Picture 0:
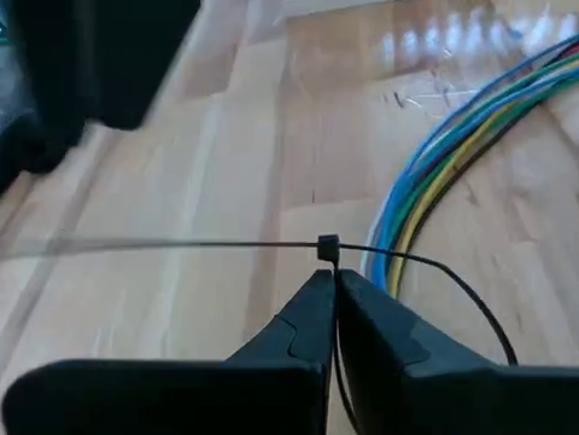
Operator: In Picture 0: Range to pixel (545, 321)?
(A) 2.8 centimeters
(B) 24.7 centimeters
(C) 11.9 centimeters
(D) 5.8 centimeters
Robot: (C)
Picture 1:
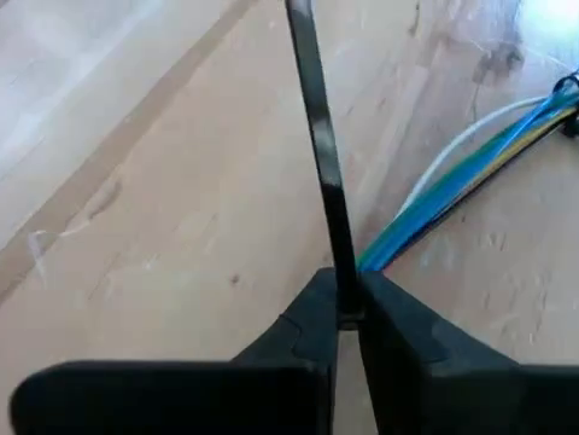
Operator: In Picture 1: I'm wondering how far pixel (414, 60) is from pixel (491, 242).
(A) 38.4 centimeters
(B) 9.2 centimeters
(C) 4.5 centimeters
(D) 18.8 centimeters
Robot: (B)
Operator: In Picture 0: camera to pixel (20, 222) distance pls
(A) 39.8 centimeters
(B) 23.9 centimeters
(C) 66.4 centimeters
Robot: (B)
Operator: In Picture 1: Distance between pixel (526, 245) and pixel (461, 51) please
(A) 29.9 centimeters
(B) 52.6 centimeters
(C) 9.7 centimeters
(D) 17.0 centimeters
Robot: (C)
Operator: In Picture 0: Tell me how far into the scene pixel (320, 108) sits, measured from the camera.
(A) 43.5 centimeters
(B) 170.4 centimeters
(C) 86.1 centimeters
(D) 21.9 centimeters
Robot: (D)
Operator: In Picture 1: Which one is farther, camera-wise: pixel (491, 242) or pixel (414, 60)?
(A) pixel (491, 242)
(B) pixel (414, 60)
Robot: (B)
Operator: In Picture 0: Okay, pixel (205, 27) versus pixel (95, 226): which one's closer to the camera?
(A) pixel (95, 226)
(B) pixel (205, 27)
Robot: (A)
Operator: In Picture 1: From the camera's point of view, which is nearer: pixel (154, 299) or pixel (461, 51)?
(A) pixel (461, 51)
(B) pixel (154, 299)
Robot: (B)
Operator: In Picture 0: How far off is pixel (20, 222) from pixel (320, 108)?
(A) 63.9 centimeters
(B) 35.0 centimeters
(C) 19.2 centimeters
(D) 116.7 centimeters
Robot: (C)
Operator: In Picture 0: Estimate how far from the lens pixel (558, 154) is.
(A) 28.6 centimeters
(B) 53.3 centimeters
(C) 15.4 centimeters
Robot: (C)
